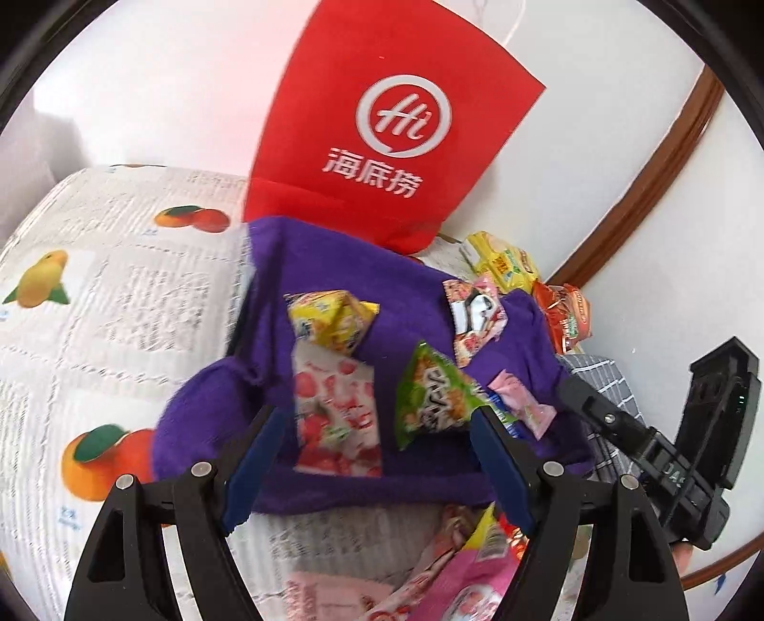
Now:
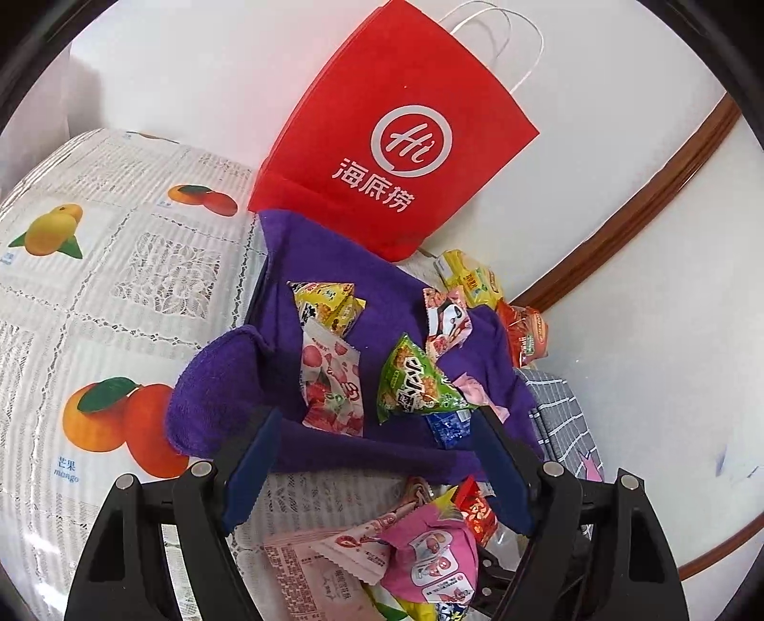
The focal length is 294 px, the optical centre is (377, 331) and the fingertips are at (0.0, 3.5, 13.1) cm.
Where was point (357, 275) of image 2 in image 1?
[370, 276]
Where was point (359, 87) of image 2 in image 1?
[330, 67]
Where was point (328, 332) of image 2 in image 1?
[327, 351]
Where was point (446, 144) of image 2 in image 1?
[444, 114]
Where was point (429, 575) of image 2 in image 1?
out of view
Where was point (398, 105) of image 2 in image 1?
[379, 78]
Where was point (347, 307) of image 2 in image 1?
[345, 319]
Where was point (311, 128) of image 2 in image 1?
[288, 121]
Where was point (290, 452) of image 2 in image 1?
[285, 499]
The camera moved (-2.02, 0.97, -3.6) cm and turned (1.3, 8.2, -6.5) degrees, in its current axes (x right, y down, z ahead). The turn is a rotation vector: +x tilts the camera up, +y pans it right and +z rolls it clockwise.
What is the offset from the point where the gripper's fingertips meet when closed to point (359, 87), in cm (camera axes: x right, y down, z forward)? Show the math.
In image 1: (330, 67)
Lens distortion: large, but it has little effect on this depth
With the camera's turn undone = (330, 67) rotated by (-1.3, -8.2, 6.5) degrees = (318, 66)
Parallax in x = 318 - 359 = -41 px
Pixels from centre = 318 - 377 = -59 px
Depth = (focal length * move right - pixels from centre * move ahead) / parallax = (294 * (-2.02) - (-59) * (-3.6)) / (-41) = (-593.88 - 212.4) / (-41) = -806.28 / (-41) = 19.7 cm
Right of the camera ~ -1.6 cm
Down from the camera ~ -22.0 cm
From the fingertips = (right, down, depth) - fingertips = (-1.6, -22.0, 19.7) - (0.0, 3.5, 13.1) = (-1.6, -25.5, 6.6) cm
If I closed now, would that point be between the fingertips? no
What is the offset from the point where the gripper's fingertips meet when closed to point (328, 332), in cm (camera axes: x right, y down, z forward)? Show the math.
In image 1: (327, 351)
Lens distortion: small
With the camera's turn undone = (327, 351) rotated by (-1.3, -8.2, 6.5) degrees = (280, 350)
Parallax in x = 280 - 328 = -48 px
Pixels from centre = 280 - 377 = -97 px
Depth = (focal length * move right - pixels from centre * move ahead) / parallax = (294 * (-2.02) - (-97) * (-3.6)) / (-48) = (-593.88 - 349.2) / (-48) = -943.08 / (-48) = 19.6 cm
Right of the camera = (x - centre x) * depth / focal length = (328 - 377) * 19.6 / 294 = -3.3 cm
Down from the camera = (y - centre y) * depth / focal length = (332 - 331) * 19.6 / 294 = 0.1 cm
From the fingertips = (right, down, depth) - fingertips = (-3.3, 0.1, 19.6) - (0.0, 3.5, 13.1) = (-3.3, -3.4, 6.5) cm
If I closed now, would that point be between the fingertips? no
